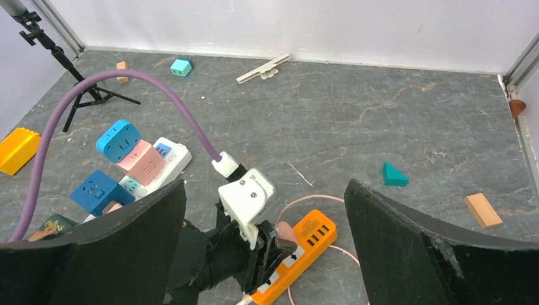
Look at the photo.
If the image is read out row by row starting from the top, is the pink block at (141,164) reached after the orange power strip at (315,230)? No
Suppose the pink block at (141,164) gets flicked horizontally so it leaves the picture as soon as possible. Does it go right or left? Left
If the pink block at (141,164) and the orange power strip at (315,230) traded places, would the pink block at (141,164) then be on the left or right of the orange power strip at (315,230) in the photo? Right
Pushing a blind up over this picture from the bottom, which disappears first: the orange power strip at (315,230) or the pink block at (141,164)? The orange power strip
